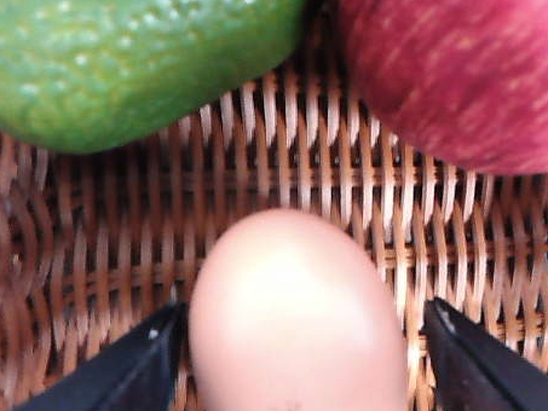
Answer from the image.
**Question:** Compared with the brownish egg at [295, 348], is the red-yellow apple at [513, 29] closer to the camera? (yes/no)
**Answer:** yes

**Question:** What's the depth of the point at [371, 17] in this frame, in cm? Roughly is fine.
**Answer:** 9 cm

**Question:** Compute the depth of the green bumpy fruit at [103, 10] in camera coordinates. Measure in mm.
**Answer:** 84 mm

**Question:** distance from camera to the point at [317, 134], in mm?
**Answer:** 139 mm

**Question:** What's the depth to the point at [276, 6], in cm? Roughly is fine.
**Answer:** 10 cm

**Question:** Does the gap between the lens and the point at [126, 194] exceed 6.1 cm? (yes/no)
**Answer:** yes

